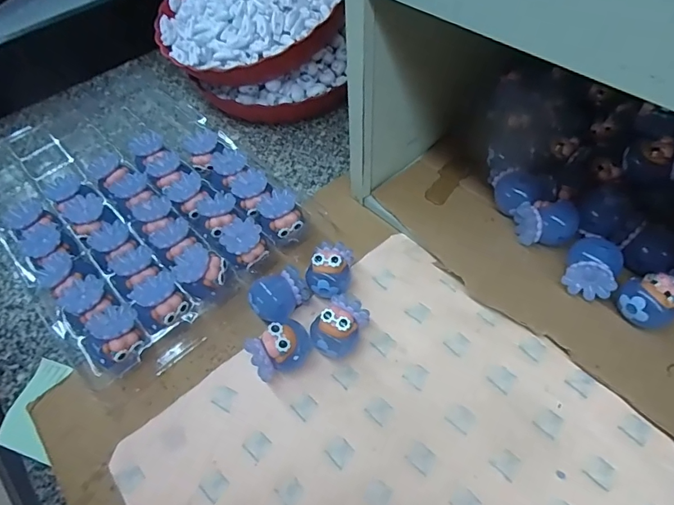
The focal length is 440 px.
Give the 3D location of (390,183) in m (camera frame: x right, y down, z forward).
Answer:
(0.056, -0.072, 0.463)

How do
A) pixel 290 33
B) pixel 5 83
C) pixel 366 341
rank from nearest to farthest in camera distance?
pixel 366 341, pixel 290 33, pixel 5 83

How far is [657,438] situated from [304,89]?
0.476m

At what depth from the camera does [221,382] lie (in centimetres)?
36.7

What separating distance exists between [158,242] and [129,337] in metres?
0.094

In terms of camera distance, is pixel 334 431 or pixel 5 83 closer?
pixel 334 431

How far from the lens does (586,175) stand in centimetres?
41.7

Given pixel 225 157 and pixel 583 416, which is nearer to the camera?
pixel 583 416

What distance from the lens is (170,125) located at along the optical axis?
1.907 feet

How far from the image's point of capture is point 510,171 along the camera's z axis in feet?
1.390

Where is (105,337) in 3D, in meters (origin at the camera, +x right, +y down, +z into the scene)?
(-0.185, 0.069, 0.347)

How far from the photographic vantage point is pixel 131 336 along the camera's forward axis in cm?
36.2

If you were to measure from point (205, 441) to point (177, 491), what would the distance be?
0.038 metres

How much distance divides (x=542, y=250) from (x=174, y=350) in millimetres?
343

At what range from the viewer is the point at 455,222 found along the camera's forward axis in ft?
1.426

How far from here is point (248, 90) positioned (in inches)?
21.19

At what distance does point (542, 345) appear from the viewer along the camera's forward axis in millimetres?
365

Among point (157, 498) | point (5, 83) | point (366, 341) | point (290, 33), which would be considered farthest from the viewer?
point (5, 83)

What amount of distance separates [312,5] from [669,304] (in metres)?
0.438

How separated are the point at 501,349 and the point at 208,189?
0.329 meters

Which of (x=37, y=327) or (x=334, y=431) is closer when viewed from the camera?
(x=334, y=431)

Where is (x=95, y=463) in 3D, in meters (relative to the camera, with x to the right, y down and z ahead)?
(-0.187, 0.164, 0.332)

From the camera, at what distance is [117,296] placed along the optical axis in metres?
0.390
